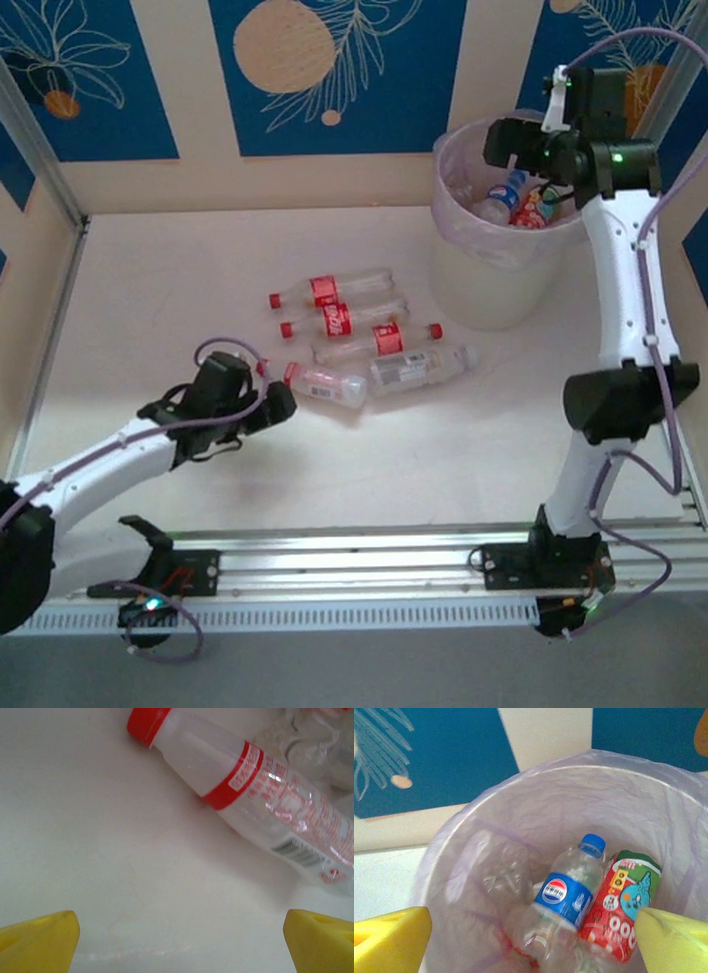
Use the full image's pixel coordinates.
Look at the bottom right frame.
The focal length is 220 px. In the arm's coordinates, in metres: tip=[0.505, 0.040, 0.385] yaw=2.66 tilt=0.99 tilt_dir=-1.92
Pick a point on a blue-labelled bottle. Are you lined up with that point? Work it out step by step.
Blue-labelled bottle: at (567, 895)
Going straight down, the gripper lands at: (560, 943)
Error right in the image ≈ 0.011 m
Error up in the image ≈ 0.045 m
Image right, in the arm's axes = (cos(yaw), sin(yaw)) = (cos(2.66), sin(2.66)) = (-0.886, 0.463)
Image up, in the arm's axes = (-sin(yaw), cos(yaw)) = (-0.463, -0.886)
Move = error right × image right + error up × image up = 0.011 × (-0.886, 0.463) + 0.045 × (-0.463, -0.886) = (-0.031, -0.035) m
Goal = tip + move = (0.505, 0.040) + (-0.031, -0.035) = (0.474, 0.005) m
Distance to move = √((-0.031)² + (-0.035)²) = 0.047 m
Lined up (within 0.02 m)? 0.047 ≥ 0.02, so no
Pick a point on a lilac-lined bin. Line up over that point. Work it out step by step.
Lilac-lined bin: at (492, 813)
Going straight down, the gripper lands at: (560, 943)
Error right in the image ≈ -0.062 m
Error up in the image ≈ 0.128 m
Image right, in the arm's axes = (cos(yaw), sin(yaw)) = (cos(2.66), sin(2.66)) = (-0.886, 0.463)
Image up, in the arm's axes = (-sin(yaw), cos(yaw)) = (-0.463, -0.886)
Move = error right × image right + error up × image up = -0.062 × (-0.886, 0.463) + 0.128 × (-0.463, -0.886) = (-0.004, -0.142) m
Goal = tip + move = (0.505, 0.040) + (-0.004, -0.142) = (0.501, -0.102) m
Distance to move = √((-0.004)² + (-0.142)²) = 0.142 m
Lined up to begin with (within 0.02 m)? 0.142 ≥ 0.02, so no
